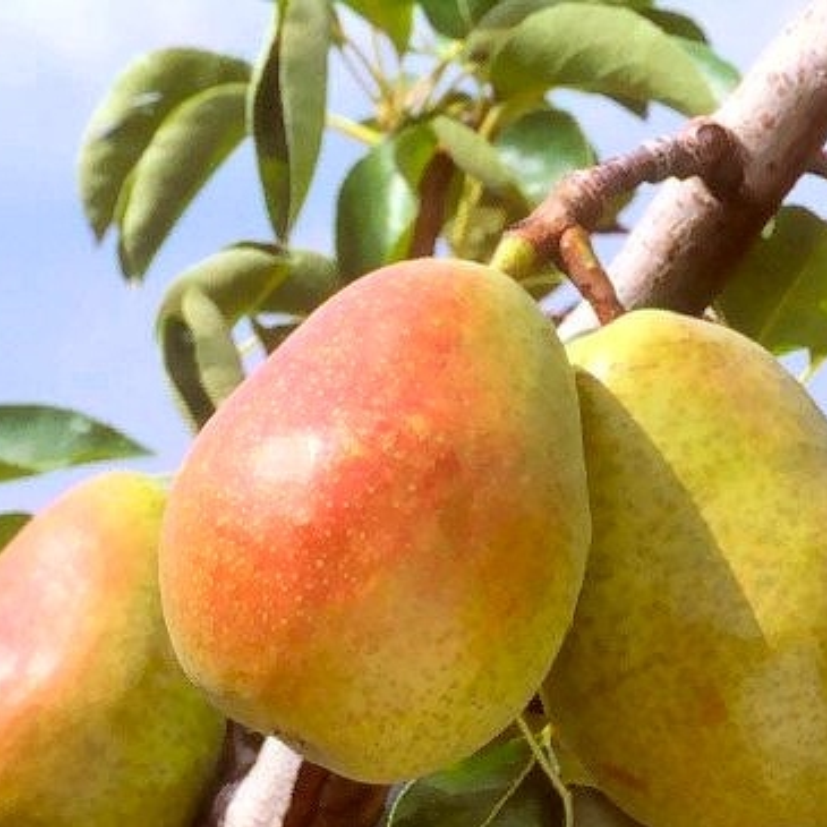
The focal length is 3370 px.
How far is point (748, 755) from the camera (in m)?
0.564
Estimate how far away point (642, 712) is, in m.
0.563
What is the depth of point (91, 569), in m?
0.717
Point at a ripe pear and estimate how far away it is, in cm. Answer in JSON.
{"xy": [744, 597], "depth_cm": 56.4}
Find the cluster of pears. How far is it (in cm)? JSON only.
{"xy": [578, 601], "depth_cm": 57.1}
